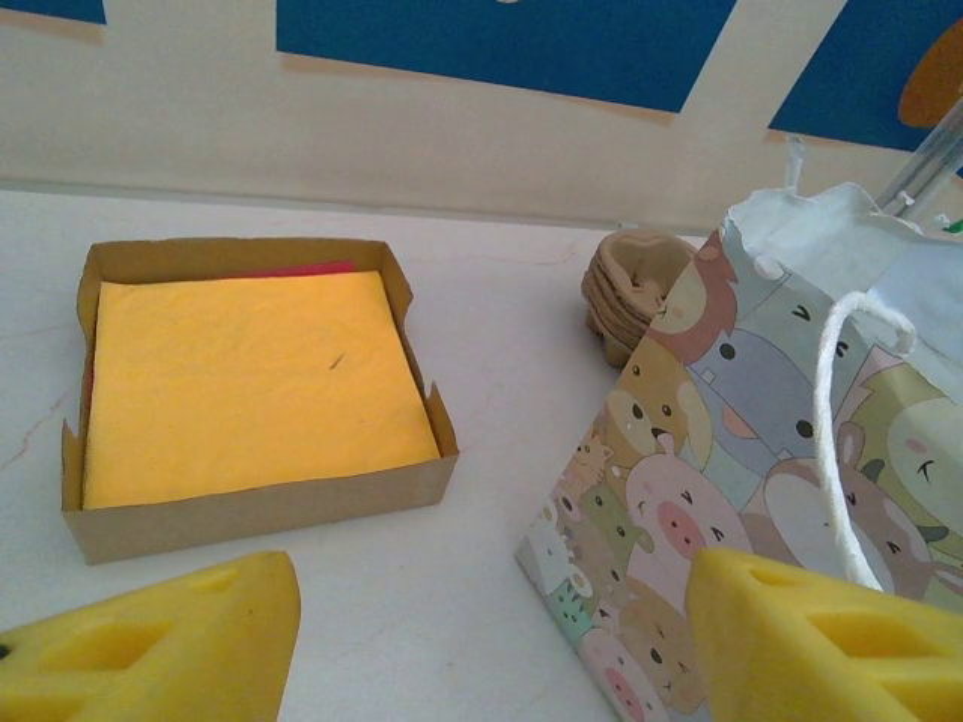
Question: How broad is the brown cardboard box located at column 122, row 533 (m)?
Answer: 0.217 meters

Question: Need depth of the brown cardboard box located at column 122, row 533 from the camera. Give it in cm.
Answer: 30.2 centimeters

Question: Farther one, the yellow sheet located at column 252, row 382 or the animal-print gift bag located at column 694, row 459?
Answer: The yellow sheet

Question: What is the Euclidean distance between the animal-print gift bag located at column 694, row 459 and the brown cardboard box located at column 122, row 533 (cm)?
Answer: 28.1 centimeters

